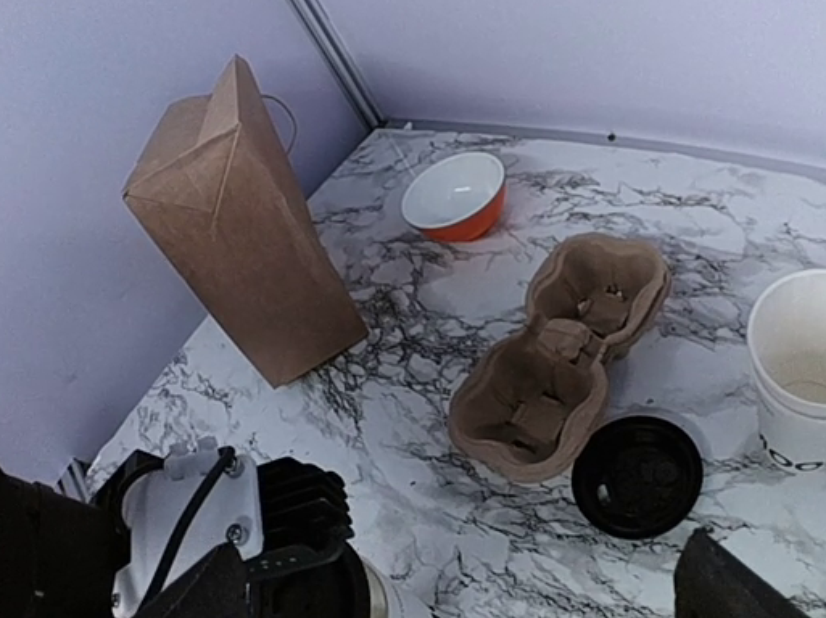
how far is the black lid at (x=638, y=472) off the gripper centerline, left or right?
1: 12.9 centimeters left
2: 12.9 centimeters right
2
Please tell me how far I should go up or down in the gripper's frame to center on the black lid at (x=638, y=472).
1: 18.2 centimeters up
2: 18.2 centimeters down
2
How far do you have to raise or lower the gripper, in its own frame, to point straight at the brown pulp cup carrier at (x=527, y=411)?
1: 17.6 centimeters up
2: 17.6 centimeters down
2
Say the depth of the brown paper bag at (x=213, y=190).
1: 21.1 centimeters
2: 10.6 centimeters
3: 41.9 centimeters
3
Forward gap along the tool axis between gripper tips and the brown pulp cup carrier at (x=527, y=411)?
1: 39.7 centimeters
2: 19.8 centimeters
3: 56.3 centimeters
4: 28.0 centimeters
4
